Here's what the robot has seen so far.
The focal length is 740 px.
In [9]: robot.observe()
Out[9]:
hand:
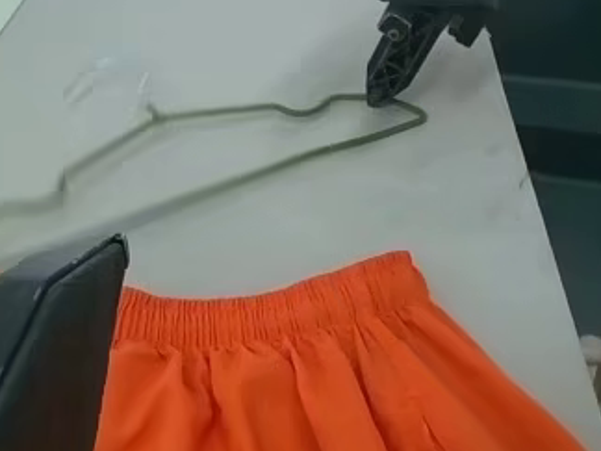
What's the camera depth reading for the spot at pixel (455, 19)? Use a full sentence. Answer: The spot at pixel (455, 19) sits 42.3 centimeters from the camera.
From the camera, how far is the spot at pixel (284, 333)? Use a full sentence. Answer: The estimated depth of the spot at pixel (284, 333) from the camera is 31.0 centimeters.
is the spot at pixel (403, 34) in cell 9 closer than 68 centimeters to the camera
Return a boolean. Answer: True
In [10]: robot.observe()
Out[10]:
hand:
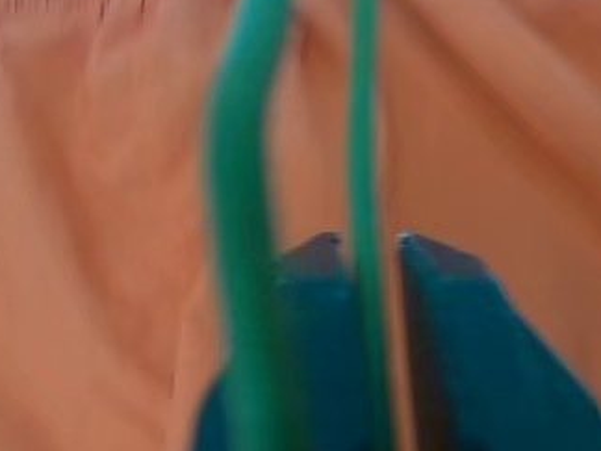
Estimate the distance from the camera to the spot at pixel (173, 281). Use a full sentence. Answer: The z-distance from the camera to the spot at pixel (173, 281) is 22.2 centimeters.
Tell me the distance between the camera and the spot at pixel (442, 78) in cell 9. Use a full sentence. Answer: The estimated depth of the spot at pixel (442, 78) in cell 9 from the camera is 48.0 centimeters.
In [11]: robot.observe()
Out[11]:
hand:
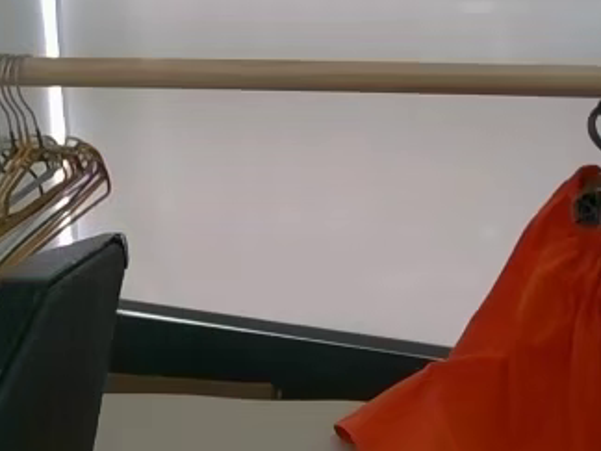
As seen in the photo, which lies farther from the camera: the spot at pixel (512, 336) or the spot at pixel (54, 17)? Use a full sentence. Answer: Comparing the spot at pixel (512, 336) with the spot at pixel (54, 17), the object at greater depth is the spot at pixel (54, 17).
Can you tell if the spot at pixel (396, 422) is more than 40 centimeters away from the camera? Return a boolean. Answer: True
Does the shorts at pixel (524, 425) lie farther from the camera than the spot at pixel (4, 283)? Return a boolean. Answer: True
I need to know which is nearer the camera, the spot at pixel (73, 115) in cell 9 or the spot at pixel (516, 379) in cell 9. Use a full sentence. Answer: Of the spot at pixel (73, 115) in cell 9 and the spot at pixel (516, 379) in cell 9, the lower depth value goes to the spot at pixel (516, 379) in cell 9.
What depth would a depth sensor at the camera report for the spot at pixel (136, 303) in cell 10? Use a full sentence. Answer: The camera sees the spot at pixel (136, 303) in cell 10 at a depth of 22.2 centimeters.
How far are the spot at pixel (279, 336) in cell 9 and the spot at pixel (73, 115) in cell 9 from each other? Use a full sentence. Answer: The real-world distance between the spot at pixel (279, 336) in cell 9 and the spot at pixel (73, 115) in cell 9 is approximately 26.7 centimeters.
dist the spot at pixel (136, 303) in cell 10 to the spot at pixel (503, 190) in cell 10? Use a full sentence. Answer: From the spot at pixel (136, 303) in cell 10 to the spot at pixel (503, 190) in cell 10 it is 11.4 centimeters.
